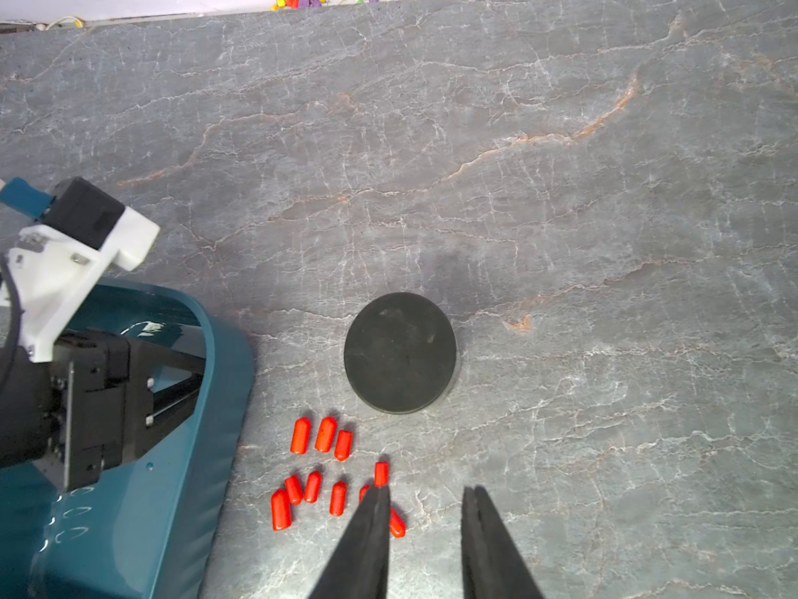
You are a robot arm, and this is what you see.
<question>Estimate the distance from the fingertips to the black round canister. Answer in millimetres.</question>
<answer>approximately 119 mm</answer>
